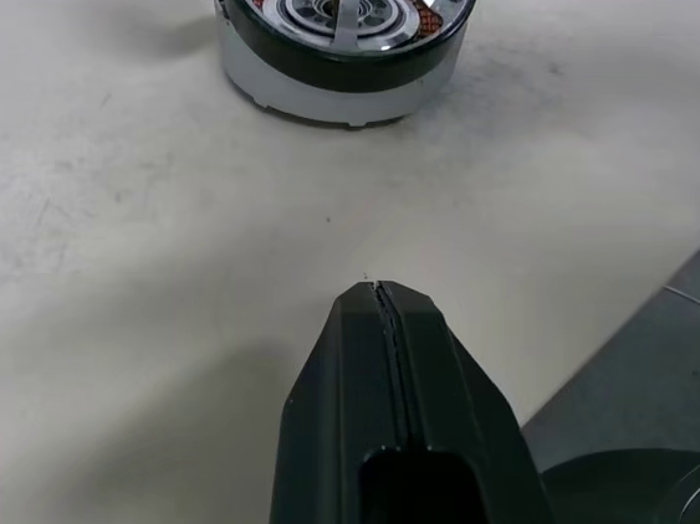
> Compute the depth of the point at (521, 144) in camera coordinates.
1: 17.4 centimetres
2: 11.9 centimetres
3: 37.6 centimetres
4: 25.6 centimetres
1
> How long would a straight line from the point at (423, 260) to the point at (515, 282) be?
2.6 centimetres
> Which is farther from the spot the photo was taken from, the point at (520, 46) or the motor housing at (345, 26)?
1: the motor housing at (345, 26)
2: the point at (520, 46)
2
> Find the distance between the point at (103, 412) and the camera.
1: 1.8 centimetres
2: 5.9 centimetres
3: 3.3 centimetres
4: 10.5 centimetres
4
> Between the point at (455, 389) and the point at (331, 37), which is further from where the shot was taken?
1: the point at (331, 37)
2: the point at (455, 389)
1
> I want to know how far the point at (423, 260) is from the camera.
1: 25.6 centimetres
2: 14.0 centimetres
2
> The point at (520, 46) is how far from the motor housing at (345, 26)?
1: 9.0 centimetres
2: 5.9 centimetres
1
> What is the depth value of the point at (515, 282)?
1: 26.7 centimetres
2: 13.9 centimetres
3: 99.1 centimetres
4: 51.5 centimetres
2
